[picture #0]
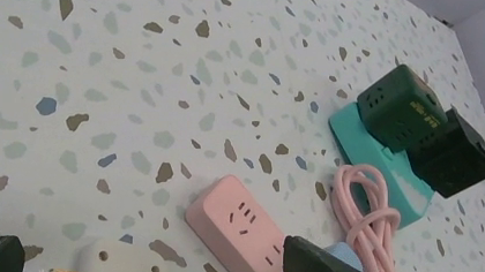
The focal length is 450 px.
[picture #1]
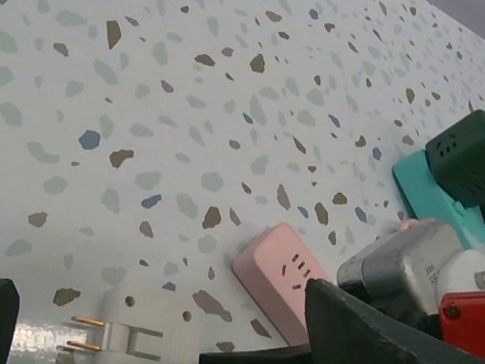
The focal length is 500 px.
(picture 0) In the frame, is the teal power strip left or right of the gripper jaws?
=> Right.
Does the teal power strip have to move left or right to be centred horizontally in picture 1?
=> Left.
